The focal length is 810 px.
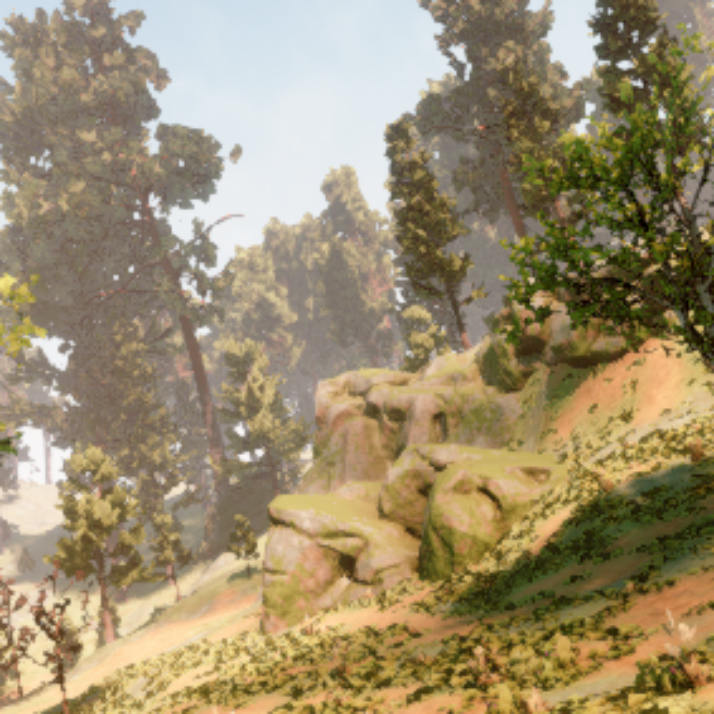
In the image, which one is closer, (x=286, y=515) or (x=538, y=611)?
(x=538, y=611)

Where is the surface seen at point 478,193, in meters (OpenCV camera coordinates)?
(10.47, -14.26, 69.72)

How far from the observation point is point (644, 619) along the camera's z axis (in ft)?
48.6

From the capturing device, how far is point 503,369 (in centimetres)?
4076

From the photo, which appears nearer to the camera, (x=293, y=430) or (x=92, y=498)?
(x=92, y=498)

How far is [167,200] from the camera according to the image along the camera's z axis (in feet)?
254

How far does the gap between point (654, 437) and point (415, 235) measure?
85.9 ft

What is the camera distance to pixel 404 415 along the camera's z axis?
44787mm

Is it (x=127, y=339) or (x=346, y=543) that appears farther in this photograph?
(x=127, y=339)

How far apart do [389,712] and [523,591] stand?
27.9 ft

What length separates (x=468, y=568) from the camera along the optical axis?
27703 millimetres

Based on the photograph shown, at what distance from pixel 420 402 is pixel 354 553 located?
13.3 meters

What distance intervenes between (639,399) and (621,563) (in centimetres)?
1433

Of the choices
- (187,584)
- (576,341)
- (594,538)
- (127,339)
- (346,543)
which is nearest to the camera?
(594,538)

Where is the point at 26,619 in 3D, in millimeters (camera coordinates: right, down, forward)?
(-30776, 24351, 75669)

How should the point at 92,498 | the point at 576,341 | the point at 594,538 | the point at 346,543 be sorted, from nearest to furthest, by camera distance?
the point at 594,538, the point at 346,543, the point at 576,341, the point at 92,498

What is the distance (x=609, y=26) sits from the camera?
42807 millimetres

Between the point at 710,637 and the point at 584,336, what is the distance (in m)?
24.2

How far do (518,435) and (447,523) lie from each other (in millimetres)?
10909

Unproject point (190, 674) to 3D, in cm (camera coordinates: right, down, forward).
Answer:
(-567, 1078, 2773)

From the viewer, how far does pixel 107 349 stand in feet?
255

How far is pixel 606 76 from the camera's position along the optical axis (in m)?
42.0

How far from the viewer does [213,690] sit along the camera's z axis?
21.4 meters
